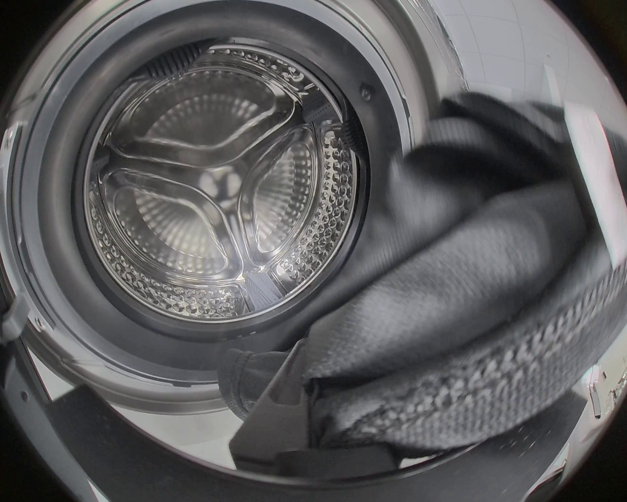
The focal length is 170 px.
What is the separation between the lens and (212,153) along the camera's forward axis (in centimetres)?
27.0

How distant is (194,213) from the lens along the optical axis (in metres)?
0.310

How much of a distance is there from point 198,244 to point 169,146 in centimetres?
21.5

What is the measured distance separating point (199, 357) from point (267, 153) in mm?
381

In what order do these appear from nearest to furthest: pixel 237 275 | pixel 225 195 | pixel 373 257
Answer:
pixel 373 257, pixel 225 195, pixel 237 275

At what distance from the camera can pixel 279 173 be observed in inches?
15.06

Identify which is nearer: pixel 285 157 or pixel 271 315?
pixel 271 315

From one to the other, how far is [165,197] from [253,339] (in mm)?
313

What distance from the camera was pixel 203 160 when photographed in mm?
265

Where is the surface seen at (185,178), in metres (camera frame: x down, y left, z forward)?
(-0.136, 0.244, 0.263)

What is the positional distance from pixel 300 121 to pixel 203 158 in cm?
23.3

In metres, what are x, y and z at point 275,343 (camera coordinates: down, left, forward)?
(0.118, 0.048, 0.195)

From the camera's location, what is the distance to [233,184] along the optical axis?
320mm

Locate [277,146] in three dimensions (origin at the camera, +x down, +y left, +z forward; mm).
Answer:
(-236, 81, 348)

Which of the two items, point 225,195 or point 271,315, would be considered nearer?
point 271,315

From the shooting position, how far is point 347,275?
0.763ft

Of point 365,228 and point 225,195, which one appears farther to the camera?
point 225,195

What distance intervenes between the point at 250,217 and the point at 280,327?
26.1 cm

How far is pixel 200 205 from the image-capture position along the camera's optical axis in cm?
30.5

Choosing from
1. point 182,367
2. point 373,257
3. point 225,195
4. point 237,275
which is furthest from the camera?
point 237,275

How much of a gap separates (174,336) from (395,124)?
12.02 inches

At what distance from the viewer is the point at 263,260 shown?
45.7 centimetres

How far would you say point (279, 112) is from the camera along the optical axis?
1.028 feet
